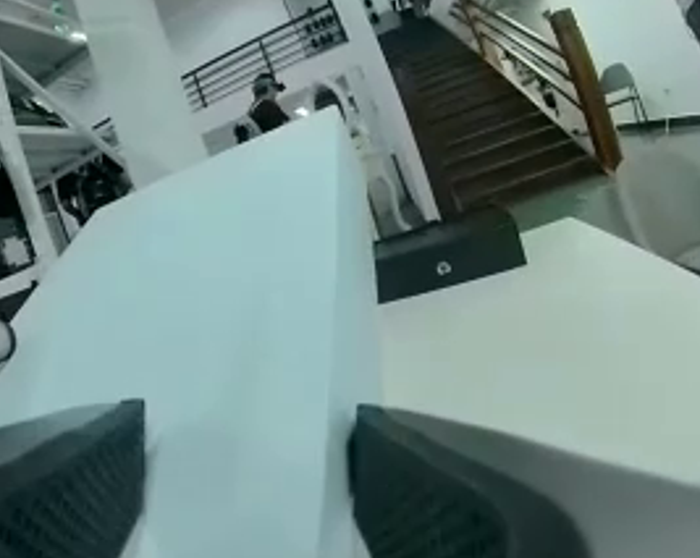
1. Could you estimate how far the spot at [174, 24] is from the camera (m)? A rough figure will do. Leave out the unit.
5.65
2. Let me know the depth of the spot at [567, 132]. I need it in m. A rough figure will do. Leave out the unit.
3.50
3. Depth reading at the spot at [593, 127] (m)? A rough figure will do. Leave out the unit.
2.92
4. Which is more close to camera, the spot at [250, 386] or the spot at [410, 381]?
spot at [250, 386]
